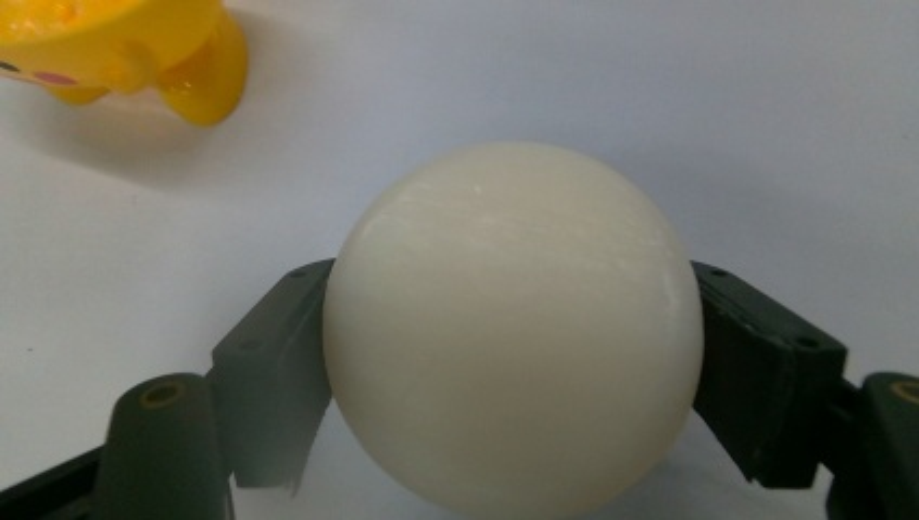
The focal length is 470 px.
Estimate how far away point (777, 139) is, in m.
0.141
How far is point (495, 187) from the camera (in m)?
0.075
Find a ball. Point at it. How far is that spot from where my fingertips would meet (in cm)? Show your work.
Where the fingertips would meet: at (496, 287), depth ≈ 11.2 cm
Ball: at (512, 330), depth ≈ 6.8 cm
Ahead = object depth − fingertip depth = 6.8 − 11.2 = -4.4 cm
Right of the fingertips ≈ -0.1 cm
Down from the fingertips ≈ 0.4 cm
Straight-line distance = √(ahead² + right² + down²) = √((-4.4)² + (-0.1)² + 0.4²) = 4.4 cm
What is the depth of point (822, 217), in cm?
13.4
